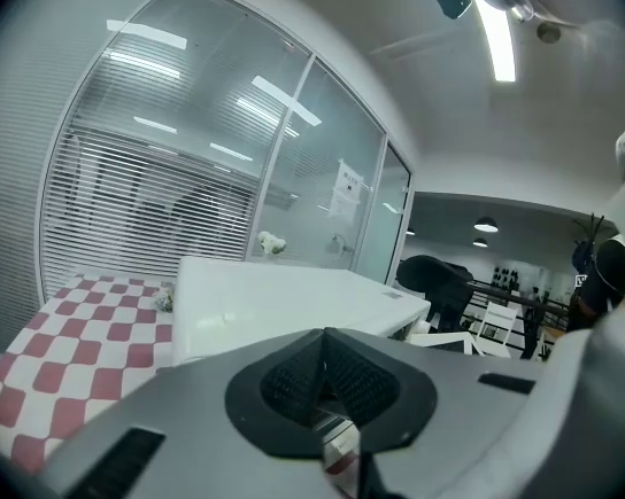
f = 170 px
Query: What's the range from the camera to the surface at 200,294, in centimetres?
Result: approx. 15.5 cm
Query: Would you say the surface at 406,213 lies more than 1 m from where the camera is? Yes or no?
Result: yes
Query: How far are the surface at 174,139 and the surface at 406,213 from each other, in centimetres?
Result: approx. 252.1 cm
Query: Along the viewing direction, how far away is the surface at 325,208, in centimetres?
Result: approx. 122.8 cm
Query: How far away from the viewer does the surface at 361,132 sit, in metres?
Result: approx. 1.286 m
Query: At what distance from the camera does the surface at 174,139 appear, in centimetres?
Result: approx. 56.5 cm
